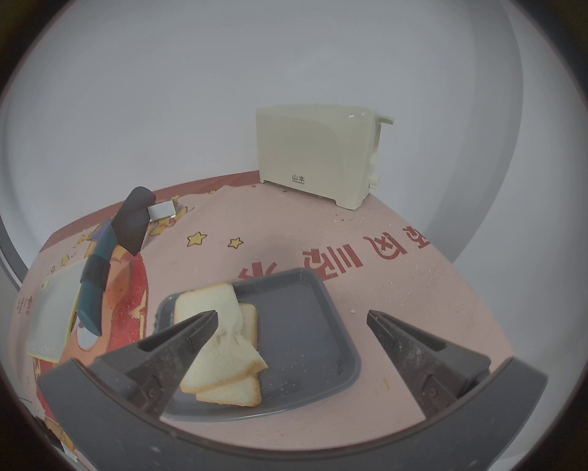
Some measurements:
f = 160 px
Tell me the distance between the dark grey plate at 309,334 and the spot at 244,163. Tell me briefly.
Straight-line distance, the dark grey plate at 309,334 to the spot at 244,163: 41.4 centimeters.
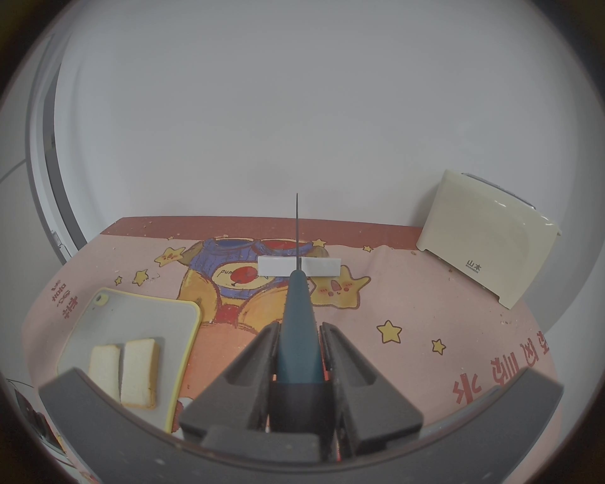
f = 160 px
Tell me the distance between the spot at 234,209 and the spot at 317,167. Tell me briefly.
Straight-line distance, the spot at 234,209 to the spot at 317,167: 22.0 centimeters.
